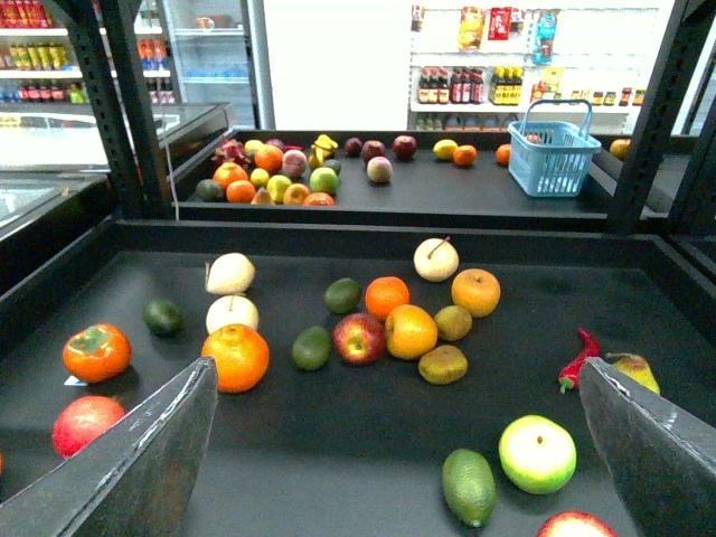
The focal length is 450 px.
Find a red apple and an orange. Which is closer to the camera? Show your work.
Red apple: at (359, 335), depth ≈ 69.1 cm
Orange: at (237, 347), depth ≈ 62.4 cm
Depths: 62.4 < 69.1
Closer: orange
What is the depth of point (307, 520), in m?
0.493
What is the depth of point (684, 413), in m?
0.078
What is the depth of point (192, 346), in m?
0.748
